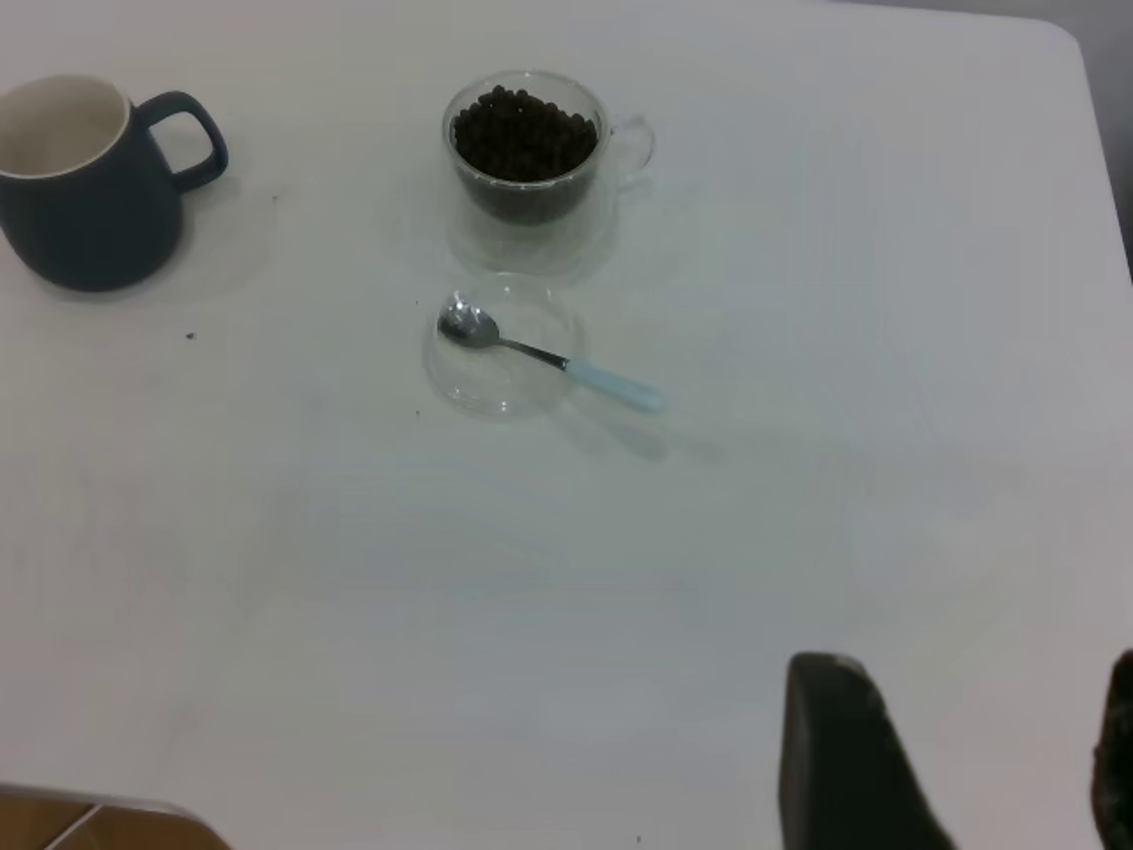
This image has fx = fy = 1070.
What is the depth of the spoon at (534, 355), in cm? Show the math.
Actual span ≈ 12.9 cm
Endpoints: (441, 310), (649, 412)
Span in the image = sqrt((649 - 441)^2 + (412 - 310)^2) = 232 px
Distance from the camera = focal length * actual span / span in the image = 1070 * 12.9 / 232 = 59.5 cm
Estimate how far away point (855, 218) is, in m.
0.623
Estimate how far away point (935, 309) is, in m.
0.587
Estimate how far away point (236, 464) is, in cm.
53.6
